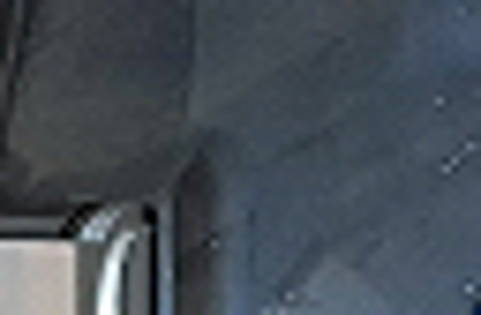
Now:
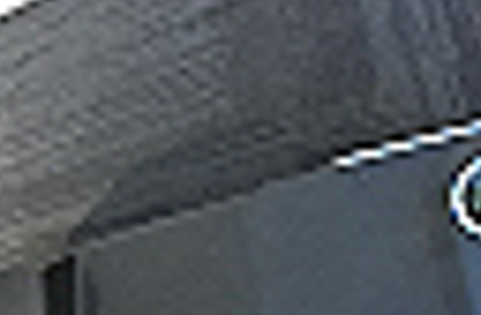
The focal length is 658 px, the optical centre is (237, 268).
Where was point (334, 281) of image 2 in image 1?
out of view
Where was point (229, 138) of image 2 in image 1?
out of view
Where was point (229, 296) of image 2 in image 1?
[172, 4]
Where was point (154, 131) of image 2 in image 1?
out of view
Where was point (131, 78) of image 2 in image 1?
out of view
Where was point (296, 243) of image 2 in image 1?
out of view
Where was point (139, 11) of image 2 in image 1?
out of view
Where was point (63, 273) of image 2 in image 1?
out of view
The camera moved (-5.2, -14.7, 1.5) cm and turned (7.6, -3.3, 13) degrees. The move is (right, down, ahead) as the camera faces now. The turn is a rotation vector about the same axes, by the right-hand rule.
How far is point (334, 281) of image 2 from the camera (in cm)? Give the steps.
In image 1: out of view, so can't triangulate
Depth ≈ 45.3 cm
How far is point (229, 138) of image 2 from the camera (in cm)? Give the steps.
In image 1: out of view, so can't triangulate
Depth ≈ 78.8 cm
